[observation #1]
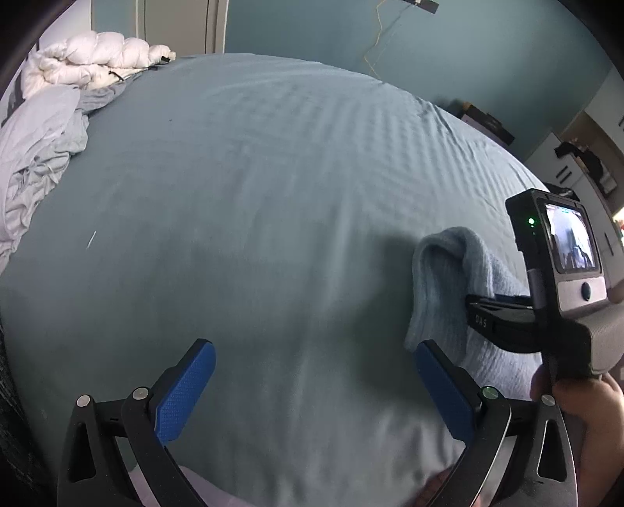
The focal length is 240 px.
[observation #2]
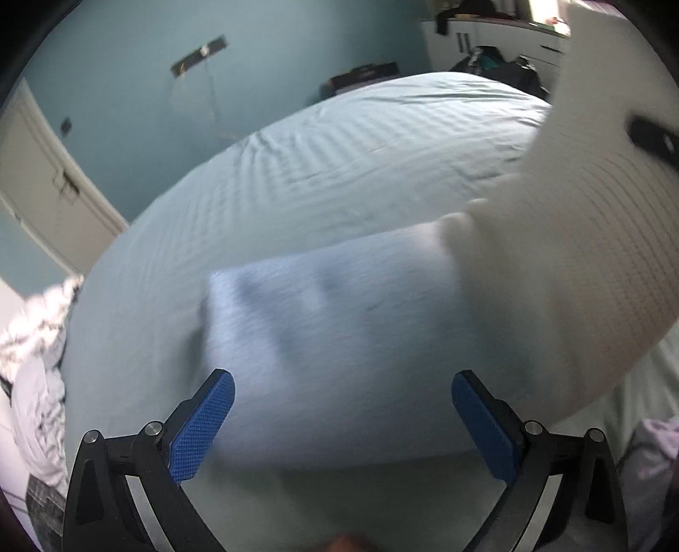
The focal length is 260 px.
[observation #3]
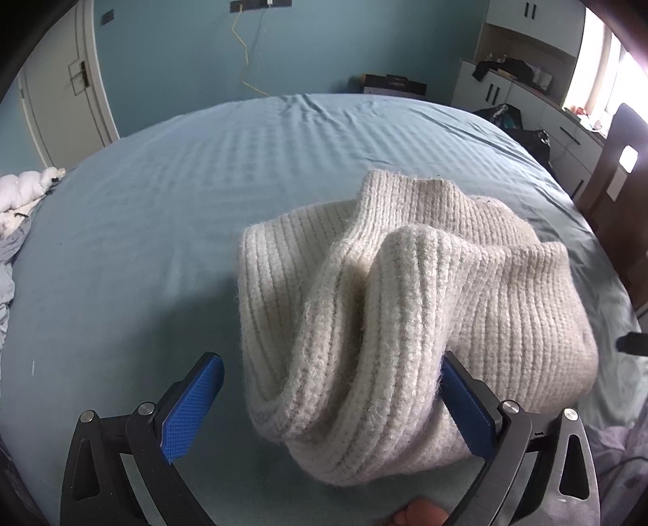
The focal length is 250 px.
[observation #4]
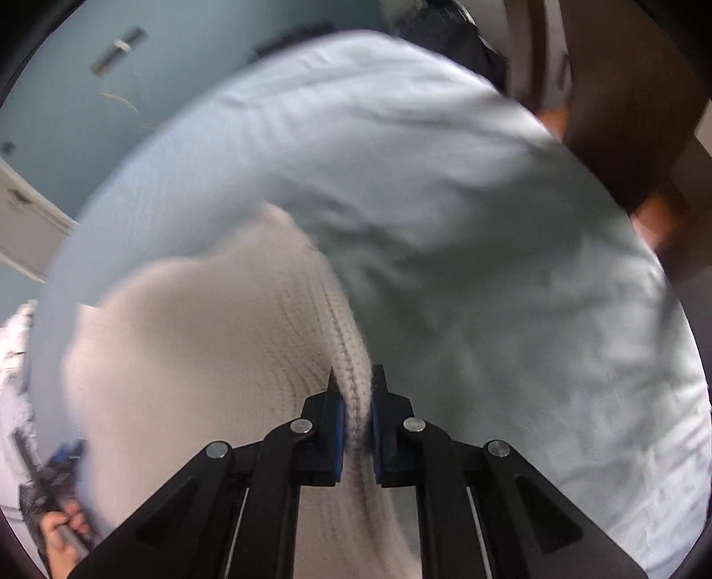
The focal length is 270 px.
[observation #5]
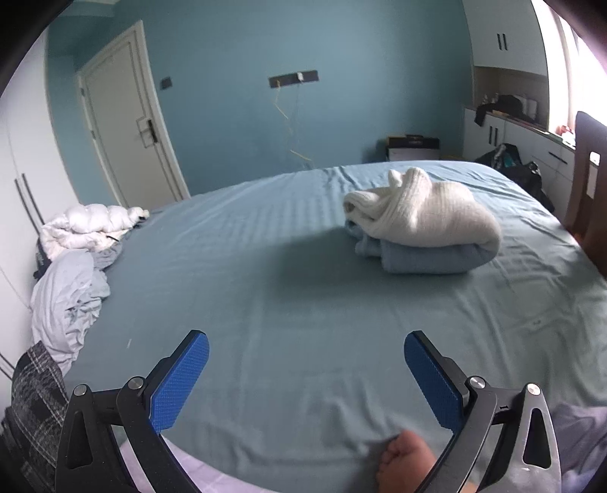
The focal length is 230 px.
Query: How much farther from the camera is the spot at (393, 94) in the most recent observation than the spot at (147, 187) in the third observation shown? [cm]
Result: 95.5
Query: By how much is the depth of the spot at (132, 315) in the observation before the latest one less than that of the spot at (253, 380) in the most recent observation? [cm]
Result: 9.1
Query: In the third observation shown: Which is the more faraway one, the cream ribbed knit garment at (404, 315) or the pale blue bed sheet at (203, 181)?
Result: pale blue bed sheet
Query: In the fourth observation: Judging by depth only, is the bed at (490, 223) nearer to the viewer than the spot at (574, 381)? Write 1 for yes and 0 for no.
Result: 0
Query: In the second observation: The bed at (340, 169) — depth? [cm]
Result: 38.5
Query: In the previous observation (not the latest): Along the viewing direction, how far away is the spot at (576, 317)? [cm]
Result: 16.3
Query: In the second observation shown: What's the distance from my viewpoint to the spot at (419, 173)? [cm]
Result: 33.0
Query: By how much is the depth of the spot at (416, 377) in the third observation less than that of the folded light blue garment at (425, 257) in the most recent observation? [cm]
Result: 28.9
